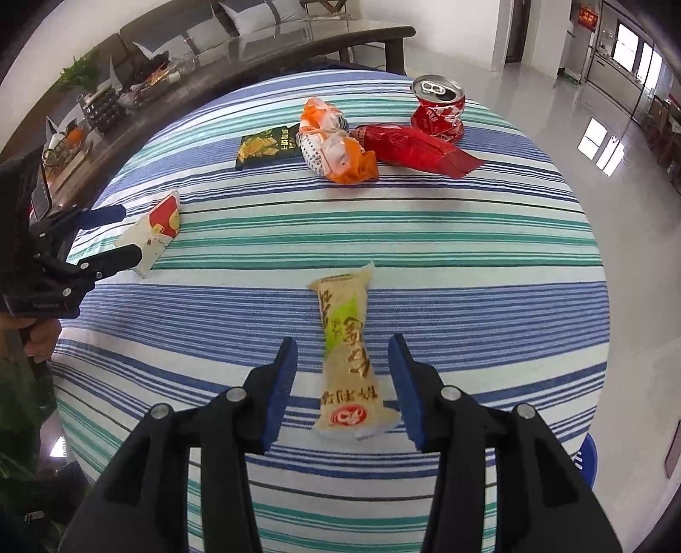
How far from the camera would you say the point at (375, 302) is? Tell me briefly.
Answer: 160 mm or so.
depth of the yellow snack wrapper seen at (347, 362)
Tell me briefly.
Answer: 133 mm.
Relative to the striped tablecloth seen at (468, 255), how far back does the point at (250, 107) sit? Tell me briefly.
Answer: Approximately 132 mm.
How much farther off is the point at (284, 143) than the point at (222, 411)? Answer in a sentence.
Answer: The gap is 161 mm.
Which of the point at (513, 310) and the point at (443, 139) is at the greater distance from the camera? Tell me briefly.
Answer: the point at (443, 139)
